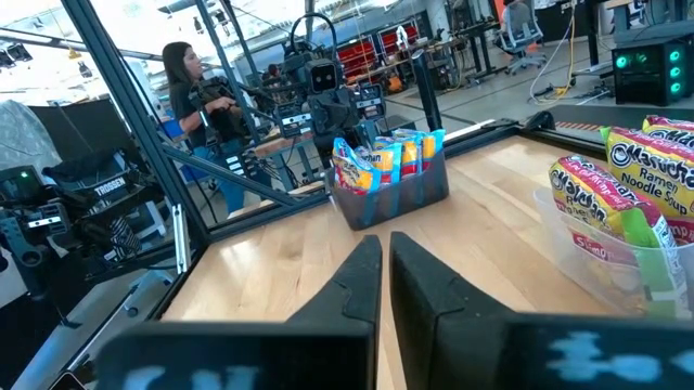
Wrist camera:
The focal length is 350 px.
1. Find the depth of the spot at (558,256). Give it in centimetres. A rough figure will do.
35 cm
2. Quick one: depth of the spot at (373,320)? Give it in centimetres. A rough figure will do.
6 cm
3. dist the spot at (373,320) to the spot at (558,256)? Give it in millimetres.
366 mm
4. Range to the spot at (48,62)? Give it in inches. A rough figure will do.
148 in
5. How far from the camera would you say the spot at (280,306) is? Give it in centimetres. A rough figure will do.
46 cm
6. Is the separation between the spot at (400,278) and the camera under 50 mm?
no
